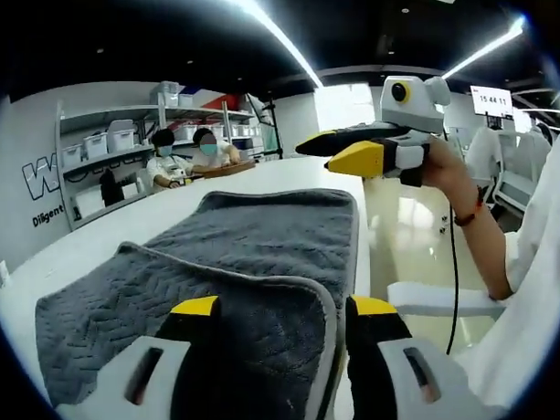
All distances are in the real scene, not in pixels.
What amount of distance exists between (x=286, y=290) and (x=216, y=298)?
0.049 m

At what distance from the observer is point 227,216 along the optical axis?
1.193 ft

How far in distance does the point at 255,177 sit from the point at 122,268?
2.301ft

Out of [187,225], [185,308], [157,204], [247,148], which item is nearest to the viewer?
[185,308]

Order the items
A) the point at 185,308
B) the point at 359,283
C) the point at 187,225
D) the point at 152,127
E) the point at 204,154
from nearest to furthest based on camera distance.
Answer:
the point at 185,308
the point at 359,283
the point at 187,225
the point at 204,154
the point at 152,127

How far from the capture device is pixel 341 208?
31.4 cm

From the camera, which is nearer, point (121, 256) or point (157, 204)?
point (121, 256)

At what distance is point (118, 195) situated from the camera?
5.748ft

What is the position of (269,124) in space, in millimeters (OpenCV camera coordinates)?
(-122, -945, 1993)

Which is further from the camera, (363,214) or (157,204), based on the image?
(157,204)

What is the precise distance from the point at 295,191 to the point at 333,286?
26.0 cm

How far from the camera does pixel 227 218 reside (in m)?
0.350

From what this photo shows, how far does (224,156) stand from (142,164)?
5.496 feet

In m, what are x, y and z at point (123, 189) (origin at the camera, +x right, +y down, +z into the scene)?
(-1.972, -0.271, 1.841)

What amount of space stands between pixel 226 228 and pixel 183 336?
0.251 meters

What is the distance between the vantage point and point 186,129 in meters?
2.491

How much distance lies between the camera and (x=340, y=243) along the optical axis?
21.1 cm

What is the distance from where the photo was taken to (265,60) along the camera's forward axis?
300.9 centimetres

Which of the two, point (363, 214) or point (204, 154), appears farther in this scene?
point (204, 154)

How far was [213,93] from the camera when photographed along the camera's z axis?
3.676m

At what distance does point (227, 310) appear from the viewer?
0.423 ft

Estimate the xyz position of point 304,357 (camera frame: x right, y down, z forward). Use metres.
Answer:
(0.014, 0.082, 0.084)

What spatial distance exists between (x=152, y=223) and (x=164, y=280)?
1.046ft
